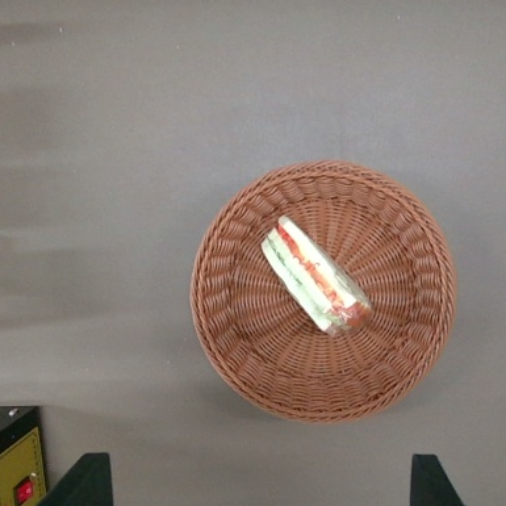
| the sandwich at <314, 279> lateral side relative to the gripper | right |
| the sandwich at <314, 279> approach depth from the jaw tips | 14.2 inches |
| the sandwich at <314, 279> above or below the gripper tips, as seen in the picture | above |
